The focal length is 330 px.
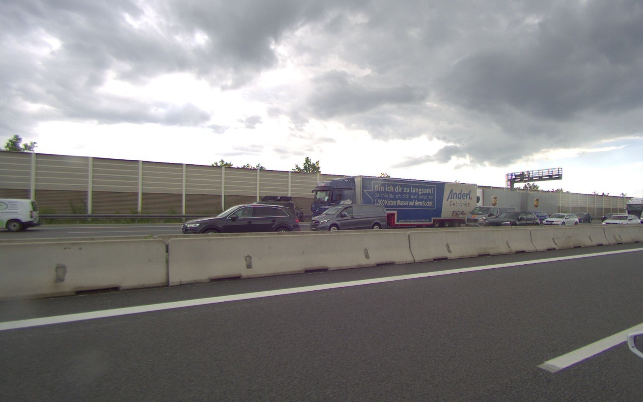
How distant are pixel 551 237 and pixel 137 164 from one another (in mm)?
33782

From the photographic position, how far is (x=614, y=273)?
7.63 meters

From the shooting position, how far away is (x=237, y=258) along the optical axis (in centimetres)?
663

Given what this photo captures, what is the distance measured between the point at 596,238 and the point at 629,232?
3.91 metres

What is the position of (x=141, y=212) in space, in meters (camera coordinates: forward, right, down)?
(27.99, -15.53, 0.73)

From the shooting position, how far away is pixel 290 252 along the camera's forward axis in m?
7.26

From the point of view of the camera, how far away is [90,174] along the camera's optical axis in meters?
30.5

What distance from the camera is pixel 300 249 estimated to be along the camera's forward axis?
24.2 feet

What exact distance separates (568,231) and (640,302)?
966 centimetres

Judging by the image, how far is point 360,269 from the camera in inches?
303

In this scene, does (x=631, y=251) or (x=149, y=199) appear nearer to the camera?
(x=631, y=251)

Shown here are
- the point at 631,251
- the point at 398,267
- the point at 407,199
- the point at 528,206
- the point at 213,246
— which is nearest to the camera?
the point at 213,246

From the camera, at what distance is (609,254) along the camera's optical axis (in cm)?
1073

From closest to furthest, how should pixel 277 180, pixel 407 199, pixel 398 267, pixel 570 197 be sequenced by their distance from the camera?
pixel 398 267 → pixel 407 199 → pixel 277 180 → pixel 570 197

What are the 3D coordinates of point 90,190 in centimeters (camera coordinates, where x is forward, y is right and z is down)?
(3038, -2153, -117)

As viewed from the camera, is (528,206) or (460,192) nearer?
(460,192)

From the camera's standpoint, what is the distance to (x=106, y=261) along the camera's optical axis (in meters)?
5.54

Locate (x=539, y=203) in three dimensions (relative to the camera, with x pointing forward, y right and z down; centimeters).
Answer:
(4493, 2935, 5)

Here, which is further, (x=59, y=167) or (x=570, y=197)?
(x=570, y=197)

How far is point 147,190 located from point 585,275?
34603 millimetres

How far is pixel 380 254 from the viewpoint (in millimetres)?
8436

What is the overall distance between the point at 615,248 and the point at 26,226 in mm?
28524

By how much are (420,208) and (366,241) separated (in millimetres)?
21065
